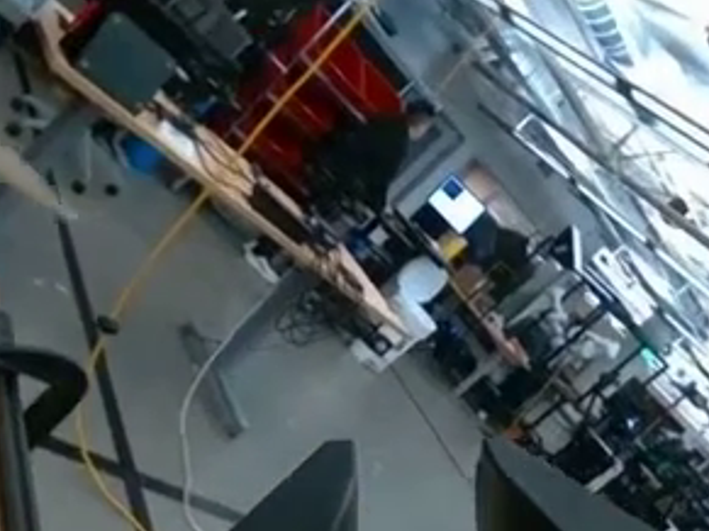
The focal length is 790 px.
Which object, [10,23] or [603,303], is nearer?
[10,23]

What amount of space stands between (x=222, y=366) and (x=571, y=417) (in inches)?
121.01

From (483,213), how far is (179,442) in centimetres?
343.2

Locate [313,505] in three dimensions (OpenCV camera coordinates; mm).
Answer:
(-4, 25, 80)

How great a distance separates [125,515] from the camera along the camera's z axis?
2.172 metres

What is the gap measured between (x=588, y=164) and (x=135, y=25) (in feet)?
13.548

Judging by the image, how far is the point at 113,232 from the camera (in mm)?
3809

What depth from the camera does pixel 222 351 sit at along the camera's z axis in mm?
3207

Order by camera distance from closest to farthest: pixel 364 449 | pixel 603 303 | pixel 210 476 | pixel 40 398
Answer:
1. pixel 40 398
2. pixel 210 476
3. pixel 364 449
4. pixel 603 303

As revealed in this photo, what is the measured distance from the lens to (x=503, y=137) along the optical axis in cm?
573.7

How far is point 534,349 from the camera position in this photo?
18.573ft

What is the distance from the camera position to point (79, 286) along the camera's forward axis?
3062 millimetres

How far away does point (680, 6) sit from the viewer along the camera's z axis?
4.589m

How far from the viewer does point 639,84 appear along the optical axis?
501.7cm

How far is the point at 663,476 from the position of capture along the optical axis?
484.6cm

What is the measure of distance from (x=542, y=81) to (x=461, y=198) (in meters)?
0.989

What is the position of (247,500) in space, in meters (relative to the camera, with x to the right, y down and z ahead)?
(-0.395, 0.867, 2.815)

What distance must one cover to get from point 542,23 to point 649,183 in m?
1.295

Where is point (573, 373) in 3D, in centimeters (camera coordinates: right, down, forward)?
(153.0, 76.6, 547.4)

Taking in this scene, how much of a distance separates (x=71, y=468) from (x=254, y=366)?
1.807 metres

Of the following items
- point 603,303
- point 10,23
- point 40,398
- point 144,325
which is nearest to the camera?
point 40,398

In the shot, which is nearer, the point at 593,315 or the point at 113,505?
the point at 113,505

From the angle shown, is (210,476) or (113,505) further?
(210,476)
